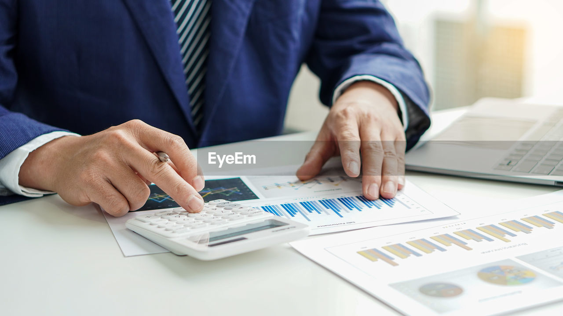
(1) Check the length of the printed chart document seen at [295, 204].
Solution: 27.8cm
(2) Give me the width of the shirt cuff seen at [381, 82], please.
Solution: 6.9cm
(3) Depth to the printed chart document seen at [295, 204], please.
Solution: 55.5cm
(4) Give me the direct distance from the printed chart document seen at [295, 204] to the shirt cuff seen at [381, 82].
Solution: 22.4cm
